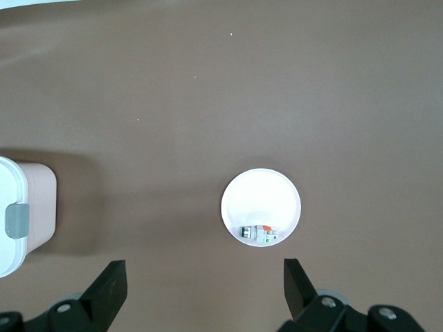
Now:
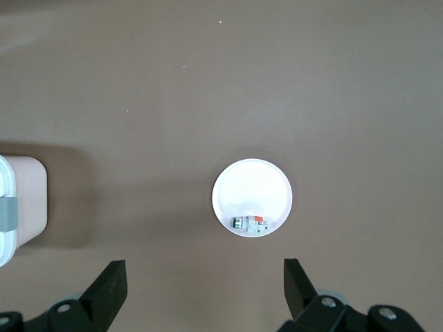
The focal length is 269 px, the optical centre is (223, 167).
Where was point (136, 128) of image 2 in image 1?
[147, 137]
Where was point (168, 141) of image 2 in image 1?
[178, 150]
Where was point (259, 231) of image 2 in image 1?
[267, 240]
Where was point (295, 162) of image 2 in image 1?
[303, 172]
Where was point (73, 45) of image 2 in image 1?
[87, 55]
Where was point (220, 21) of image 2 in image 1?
[231, 34]
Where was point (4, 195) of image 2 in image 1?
[16, 202]
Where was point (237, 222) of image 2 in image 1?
[246, 231]
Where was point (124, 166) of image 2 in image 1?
[134, 174]
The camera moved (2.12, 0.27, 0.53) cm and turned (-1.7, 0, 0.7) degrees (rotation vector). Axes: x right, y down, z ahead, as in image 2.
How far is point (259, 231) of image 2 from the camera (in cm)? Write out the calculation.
In image 1: (267, 240)
Lens distortion: small
Corrected for the turn = (267, 240) rotated by (1.7, 0, -0.7) degrees = (268, 231)
Parallax in x = 268 - 259 = 9 px, too small to triangulate
Estimated depth ≈ 60.8 cm
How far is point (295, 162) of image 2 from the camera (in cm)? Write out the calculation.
In image 1: (303, 172)
Lens distortion: small
Corrected for the turn = (303, 172) rotated by (1.7, 0, -0.7) degrees = (303, 163)
Parallax in x = 303 - 295 = 8 px, too small to triangulate
Estimated depth ≈ 62.5 cm
